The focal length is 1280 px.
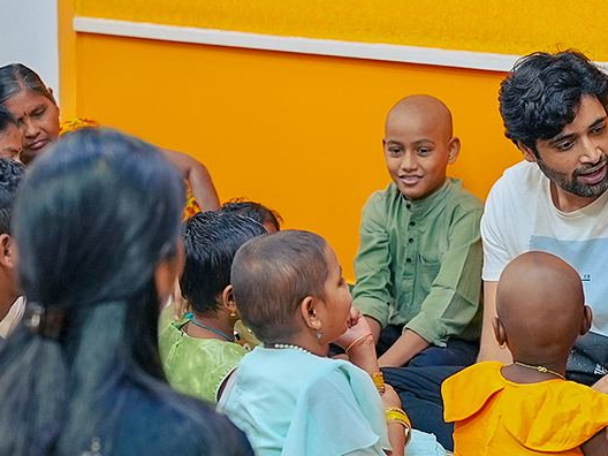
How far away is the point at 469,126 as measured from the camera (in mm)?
3941

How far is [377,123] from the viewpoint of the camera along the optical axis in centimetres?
417

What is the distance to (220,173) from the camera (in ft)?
15.5

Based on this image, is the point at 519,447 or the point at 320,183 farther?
the point at 320,183

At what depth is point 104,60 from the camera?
16.5ft

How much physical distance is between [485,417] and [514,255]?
82cm

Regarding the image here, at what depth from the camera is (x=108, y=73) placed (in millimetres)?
5028

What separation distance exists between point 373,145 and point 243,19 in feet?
2.37

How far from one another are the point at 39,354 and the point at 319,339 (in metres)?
1.00

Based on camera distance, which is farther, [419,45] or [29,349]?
[419,45]

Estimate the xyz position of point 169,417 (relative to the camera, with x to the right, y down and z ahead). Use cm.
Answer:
(-14, 19, 132)

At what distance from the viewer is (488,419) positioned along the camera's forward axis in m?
2.48

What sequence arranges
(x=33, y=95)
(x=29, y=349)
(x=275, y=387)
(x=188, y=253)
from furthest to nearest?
(x=33, y=95) > (x=188, y=253) > (x=275, y=387) > (x=29, y=349)

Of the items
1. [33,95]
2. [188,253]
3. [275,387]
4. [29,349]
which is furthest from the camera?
[33,95]

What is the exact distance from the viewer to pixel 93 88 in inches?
200

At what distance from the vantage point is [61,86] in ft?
17.0

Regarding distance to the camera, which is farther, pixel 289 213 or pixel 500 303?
pixel 289 213

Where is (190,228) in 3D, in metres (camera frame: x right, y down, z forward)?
(-0.24, 0.00, 2.72)

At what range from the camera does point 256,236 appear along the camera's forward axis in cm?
259

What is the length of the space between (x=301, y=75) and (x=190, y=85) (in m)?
0.56

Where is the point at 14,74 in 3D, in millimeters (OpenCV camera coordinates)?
(-887, -472, 3929)

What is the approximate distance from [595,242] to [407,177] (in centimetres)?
61

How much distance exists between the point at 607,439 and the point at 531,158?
35.2 inches
